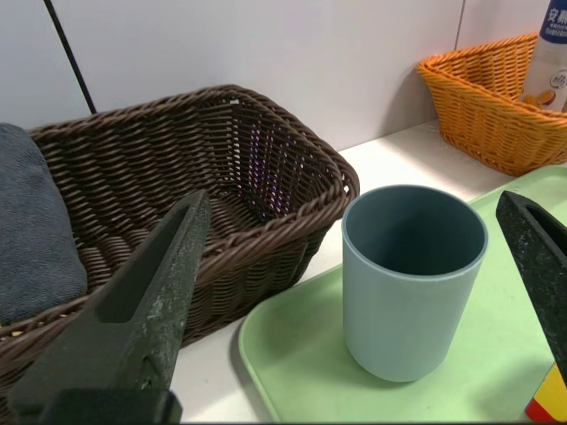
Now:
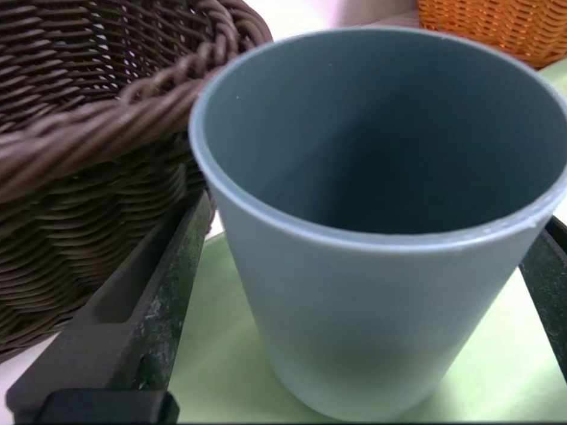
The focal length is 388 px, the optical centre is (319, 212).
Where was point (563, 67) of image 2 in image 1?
[542, 172]
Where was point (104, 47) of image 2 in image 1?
[235, 156]
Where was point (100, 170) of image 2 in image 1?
[287, 245]
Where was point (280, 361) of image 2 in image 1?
[363, 341]
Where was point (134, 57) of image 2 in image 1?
[256, 165]
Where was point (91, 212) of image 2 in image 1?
[271, 263]
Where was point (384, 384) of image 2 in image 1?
[415, 351]
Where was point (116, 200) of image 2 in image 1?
[282, 258]
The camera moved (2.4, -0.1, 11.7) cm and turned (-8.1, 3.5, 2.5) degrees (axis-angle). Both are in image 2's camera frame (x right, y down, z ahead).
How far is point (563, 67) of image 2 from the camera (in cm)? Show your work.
Same point in image 1: (542, 172)
Lens distortion: small
Corrected for the turn = (542, 172) rotated by (8.1, -3.5, -2.5) degrees = (514, 108)
Shift in x = 514 - 563 = -49 px
Pixels from centre = 514 - 319 = 195 px
Depth = (focal length * move right - pixels from centre * move ahead) / shift = (388 * 2.4 - 195 * 11.7) / (-49) = (931.2 - 2281.5) / (-49) = -1350.3 / (-49) = 27.6 cm
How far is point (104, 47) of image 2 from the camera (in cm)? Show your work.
Same point in image 1: (235, 156)
Lens distortion: small
Corrected for the turn = (235, 156) rotated by (8.1, -3.5, -2.5) degrees = (203, 102)
Shift in x = 203 - 104 = 99 px
Pixels from centre = 203 - 319 = -116 px
Depth = (focal length * move right - pixels from centre * move ahead) / shift = (388 * 2.4 - (-116) * 11.7) / 99 = (931.2 - (-1357.2)) / 99 = 2288.4 / 99 = 23.1 cm
